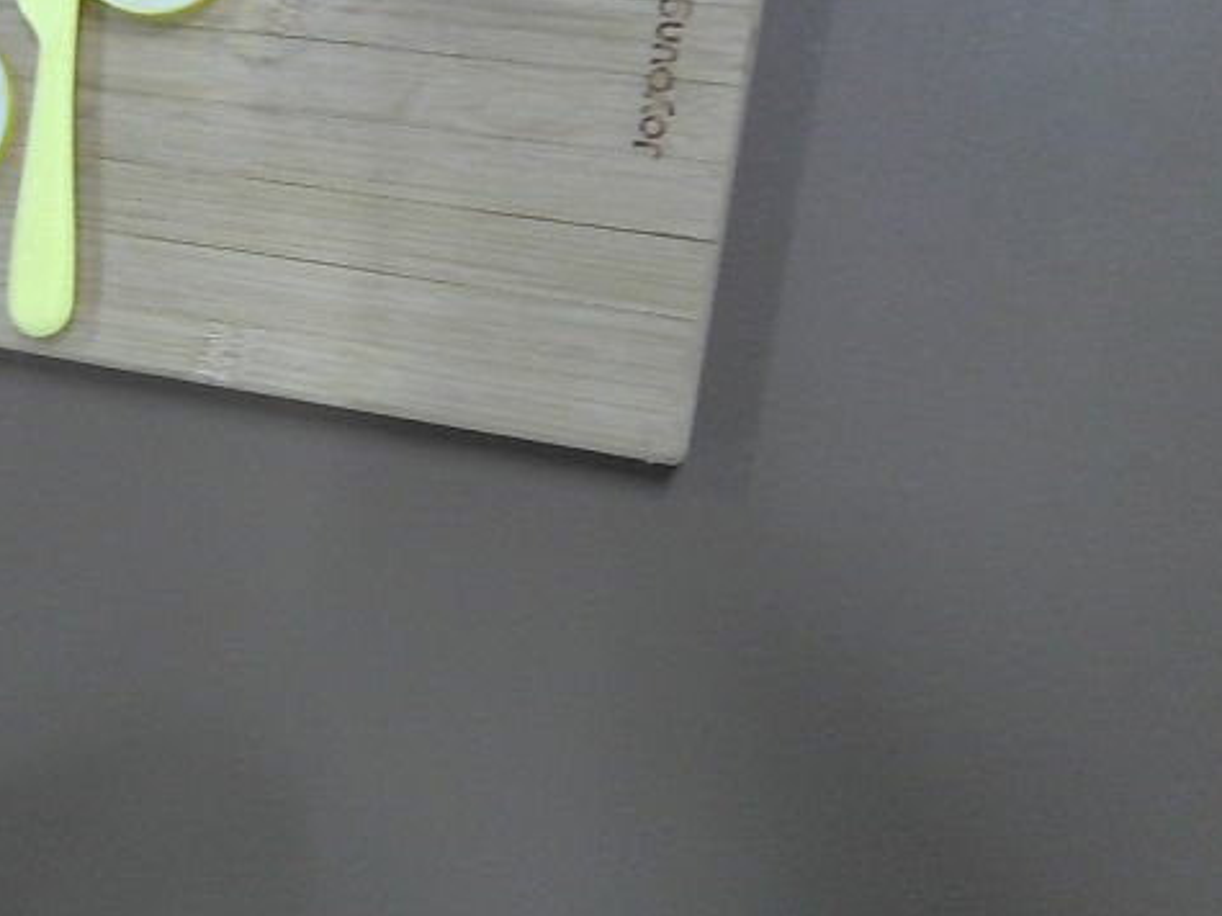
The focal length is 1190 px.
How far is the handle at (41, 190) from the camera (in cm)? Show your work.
True size ≈ 9.2 cm
Opposite edges: (40, 335), (43, 45)
Size in the image = √((43 − 40)² + (335 − 45)²) = 290 px
Distance = focal length × true size / size in the image = 1190 × 9.2 / 290 = 37.8 cm
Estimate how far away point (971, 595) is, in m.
0.330
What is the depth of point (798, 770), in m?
0.336
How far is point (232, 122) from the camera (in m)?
0.368
